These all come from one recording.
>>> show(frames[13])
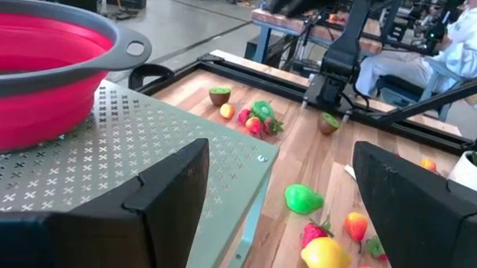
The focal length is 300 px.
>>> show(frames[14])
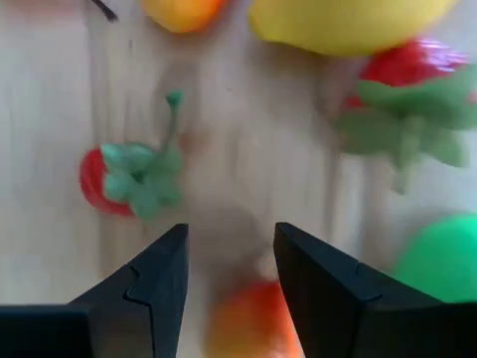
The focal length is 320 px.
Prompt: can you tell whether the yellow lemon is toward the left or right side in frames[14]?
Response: right

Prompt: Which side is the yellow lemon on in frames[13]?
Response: right

